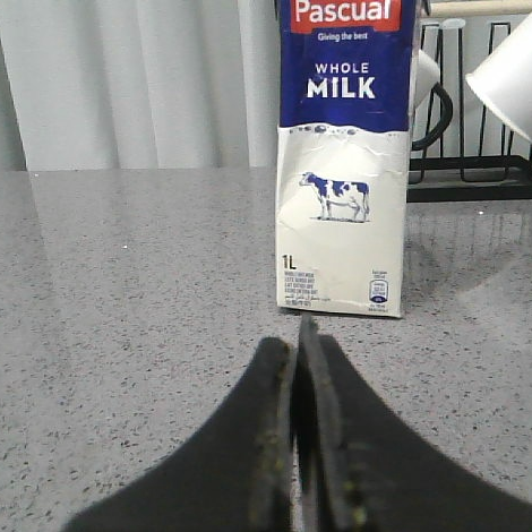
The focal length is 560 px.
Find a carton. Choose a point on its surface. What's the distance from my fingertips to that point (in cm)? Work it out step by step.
Where the fingertips would meet: pixel (291, 407), depth: about 11.6 cm
Carton: pixel (346, 51), depth: about 28.0 cm
Forward = object depth - fingertip depth = 28.0 - 11.6 = 16.4 cm
Right of the fingertips: about 2.7 cm
Down from the fingertips: about -13.2 cm
Straight-line distance = sqrt(forward^2 + right^2 + down^2) = sqrt(16.4^2 + 2.7^2 + (-13.2)^2) = 21.2 cm
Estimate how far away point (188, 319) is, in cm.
34.0
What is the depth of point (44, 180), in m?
0.680
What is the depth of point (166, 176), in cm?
68.1
